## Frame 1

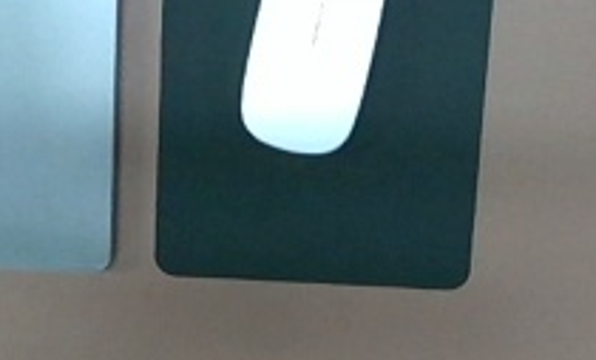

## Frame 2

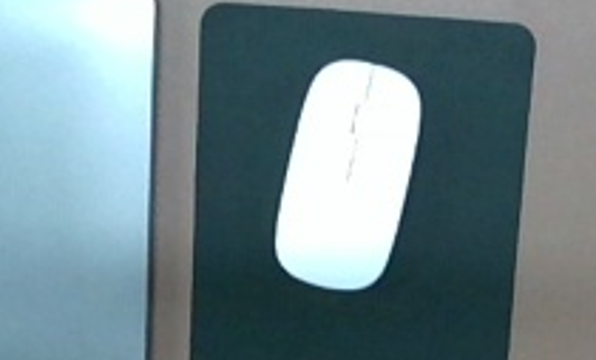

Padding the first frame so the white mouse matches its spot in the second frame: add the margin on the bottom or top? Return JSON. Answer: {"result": "top"}
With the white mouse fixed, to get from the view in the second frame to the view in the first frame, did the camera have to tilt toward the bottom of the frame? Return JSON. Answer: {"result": "yes"}
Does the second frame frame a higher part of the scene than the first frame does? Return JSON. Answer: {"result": "yes"}
